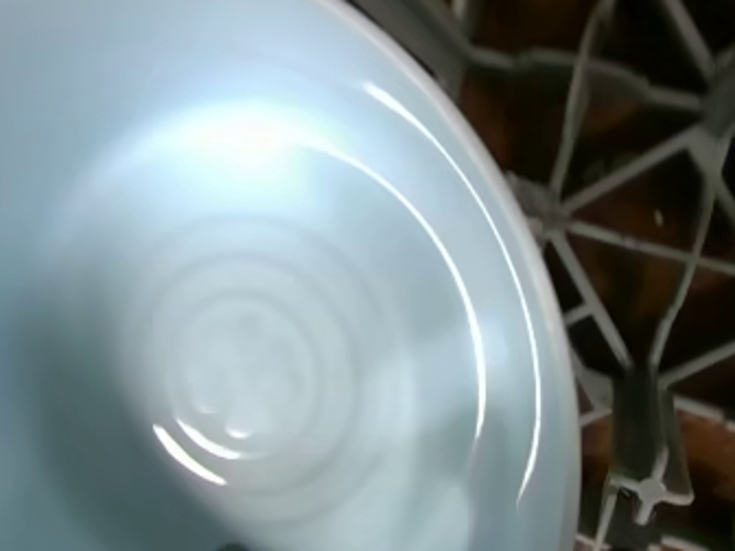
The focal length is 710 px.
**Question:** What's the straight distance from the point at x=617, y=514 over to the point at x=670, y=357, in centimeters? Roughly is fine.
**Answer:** 5 centimeters.

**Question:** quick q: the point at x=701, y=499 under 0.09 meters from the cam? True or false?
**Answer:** False.

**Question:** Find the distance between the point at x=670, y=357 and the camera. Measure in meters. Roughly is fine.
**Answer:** 0.18 meters.

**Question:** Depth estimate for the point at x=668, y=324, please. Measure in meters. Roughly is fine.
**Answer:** 0.18 meters.

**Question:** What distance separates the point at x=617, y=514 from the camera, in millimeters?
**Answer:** 183 millimeters.

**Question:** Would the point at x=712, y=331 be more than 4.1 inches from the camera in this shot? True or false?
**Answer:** True.

